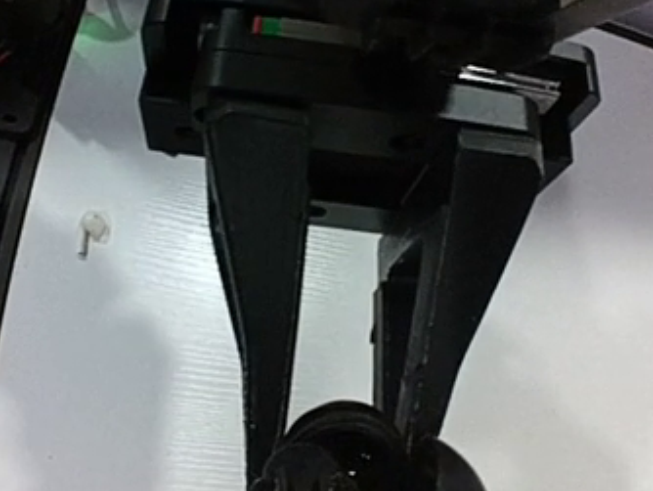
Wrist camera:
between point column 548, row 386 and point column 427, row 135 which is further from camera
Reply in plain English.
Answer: Point column 548, row 386 is further away.
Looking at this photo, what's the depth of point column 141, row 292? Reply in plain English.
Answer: About 43.1 cm from the camera.
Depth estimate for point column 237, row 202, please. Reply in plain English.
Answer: Roughly 12.1 cm.
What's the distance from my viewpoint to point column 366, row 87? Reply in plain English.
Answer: I'd estimate 12.7 cm.
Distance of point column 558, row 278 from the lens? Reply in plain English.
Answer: Roughly 53.7 cm.
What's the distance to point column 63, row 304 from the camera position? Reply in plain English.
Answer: Depth: 41.2 cm.
